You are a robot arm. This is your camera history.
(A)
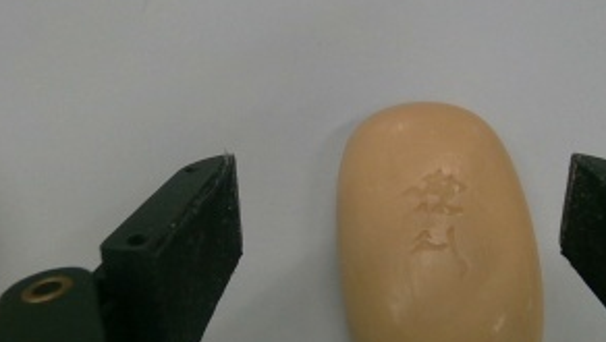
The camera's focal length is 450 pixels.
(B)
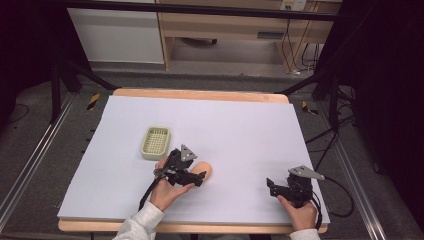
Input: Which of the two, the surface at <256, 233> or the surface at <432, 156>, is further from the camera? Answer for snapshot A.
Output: The surface at <256, 233>
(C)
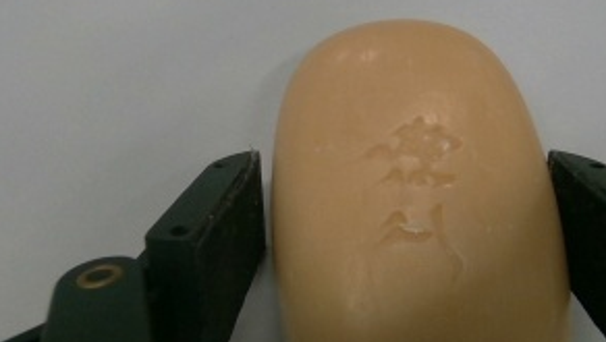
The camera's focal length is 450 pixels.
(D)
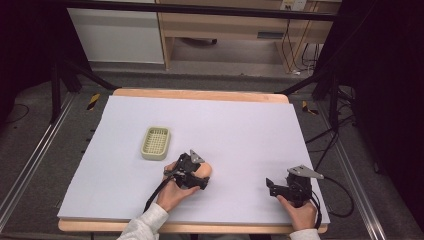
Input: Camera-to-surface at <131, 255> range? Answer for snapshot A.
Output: 68 mm
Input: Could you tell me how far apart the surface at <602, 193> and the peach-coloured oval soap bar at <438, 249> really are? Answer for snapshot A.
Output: 47 mm
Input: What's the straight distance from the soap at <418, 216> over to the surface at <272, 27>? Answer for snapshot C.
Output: 77 mm
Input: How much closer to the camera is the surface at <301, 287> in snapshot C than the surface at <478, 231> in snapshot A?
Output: 44 mm
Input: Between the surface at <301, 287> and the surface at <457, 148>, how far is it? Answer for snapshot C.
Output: 36 mm
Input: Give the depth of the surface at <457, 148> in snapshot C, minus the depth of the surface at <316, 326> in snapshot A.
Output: -63 mm
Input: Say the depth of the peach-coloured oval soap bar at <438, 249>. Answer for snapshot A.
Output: 119 mm
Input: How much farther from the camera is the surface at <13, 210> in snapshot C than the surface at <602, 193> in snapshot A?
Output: 40 mm
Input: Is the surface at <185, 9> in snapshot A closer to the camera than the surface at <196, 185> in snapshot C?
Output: No
